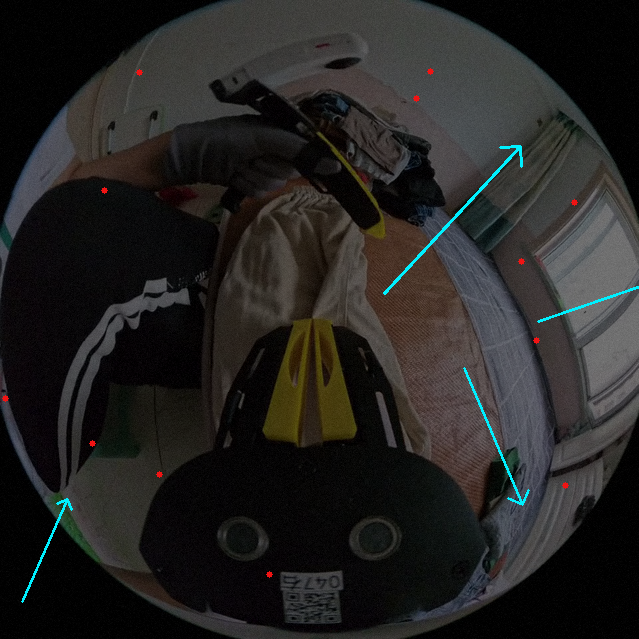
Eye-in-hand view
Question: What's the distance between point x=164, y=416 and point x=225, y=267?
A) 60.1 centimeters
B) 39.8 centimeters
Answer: A) 60.1 centimeters

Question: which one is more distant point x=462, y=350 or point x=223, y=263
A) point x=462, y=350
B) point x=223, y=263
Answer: A) point x=462, y=350

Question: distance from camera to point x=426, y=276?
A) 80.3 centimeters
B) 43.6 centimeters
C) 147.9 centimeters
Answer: B) 43.6 centimeters

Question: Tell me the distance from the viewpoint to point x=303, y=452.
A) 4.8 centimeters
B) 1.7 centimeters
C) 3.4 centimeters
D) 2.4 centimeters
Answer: A) 4.8 centimeters

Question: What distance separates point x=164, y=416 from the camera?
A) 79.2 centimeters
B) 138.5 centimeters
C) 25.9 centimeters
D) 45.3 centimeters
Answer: D) 45.3 centimeters

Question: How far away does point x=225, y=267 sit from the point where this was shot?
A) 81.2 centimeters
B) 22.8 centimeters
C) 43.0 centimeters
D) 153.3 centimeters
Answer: B) 22.8 centimeters

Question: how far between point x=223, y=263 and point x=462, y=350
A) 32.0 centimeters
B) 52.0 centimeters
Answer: B) 52.0 centimeters

